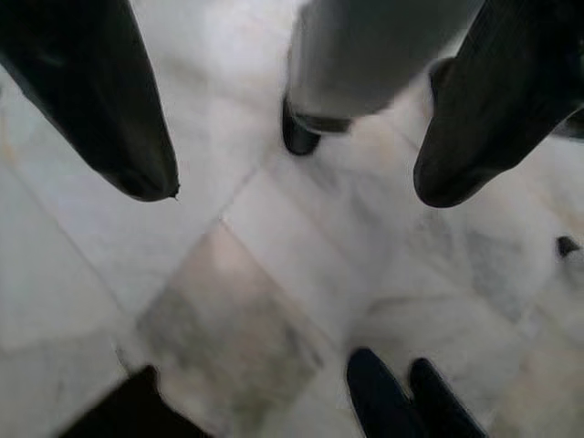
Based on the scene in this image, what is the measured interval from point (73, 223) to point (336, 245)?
451mm

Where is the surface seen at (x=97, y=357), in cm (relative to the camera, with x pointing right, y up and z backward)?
(-33.9, -23.4, -62.3)

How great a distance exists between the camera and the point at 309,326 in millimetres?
640

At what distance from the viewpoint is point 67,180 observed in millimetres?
609

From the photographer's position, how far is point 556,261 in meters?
0.659

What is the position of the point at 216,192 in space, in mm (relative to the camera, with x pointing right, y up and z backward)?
(-129, 52, -620)

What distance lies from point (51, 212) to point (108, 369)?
0.941ft

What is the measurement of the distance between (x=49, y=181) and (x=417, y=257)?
0.646 metres

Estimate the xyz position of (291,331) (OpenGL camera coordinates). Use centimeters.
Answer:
(-0.2, -19.2, -63.9)

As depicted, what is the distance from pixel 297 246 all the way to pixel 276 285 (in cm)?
7.6

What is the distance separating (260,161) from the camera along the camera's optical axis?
0.620 m

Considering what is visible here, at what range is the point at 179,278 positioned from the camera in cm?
62.4

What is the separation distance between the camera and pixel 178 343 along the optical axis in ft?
2.063

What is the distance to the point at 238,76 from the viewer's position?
610 millimetres

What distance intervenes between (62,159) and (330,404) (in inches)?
24.87

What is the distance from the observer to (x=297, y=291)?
63.6cm

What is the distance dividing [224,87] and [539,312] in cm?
69.7

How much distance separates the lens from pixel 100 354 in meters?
0.623
